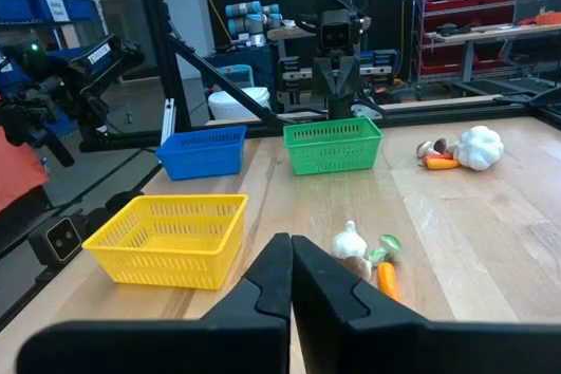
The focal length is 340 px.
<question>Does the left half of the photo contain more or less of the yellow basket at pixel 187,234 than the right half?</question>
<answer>More.</answer>
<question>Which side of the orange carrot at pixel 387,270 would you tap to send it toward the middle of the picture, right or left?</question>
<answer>Right.</answer>
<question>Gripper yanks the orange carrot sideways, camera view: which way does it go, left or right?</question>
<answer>Left.</answer>
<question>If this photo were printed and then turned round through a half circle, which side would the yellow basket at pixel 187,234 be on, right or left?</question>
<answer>Right.</answer>
